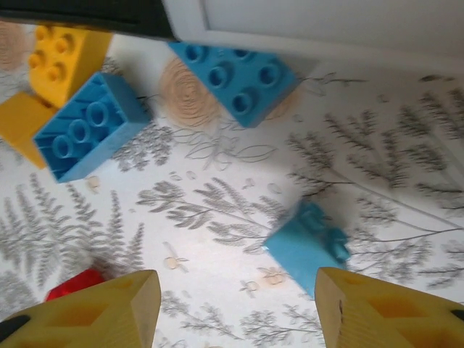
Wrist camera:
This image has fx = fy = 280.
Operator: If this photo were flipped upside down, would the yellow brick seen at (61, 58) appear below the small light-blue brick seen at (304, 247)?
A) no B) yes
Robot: B
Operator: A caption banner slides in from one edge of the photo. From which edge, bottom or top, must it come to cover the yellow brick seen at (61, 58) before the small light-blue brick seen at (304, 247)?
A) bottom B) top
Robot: B
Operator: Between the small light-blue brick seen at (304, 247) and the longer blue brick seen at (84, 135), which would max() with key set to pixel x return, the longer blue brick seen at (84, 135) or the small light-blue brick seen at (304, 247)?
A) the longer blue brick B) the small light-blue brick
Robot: B
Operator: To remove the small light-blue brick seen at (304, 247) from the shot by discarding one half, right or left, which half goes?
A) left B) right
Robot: B
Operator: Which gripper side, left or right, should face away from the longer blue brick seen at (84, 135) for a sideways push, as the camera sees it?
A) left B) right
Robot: B
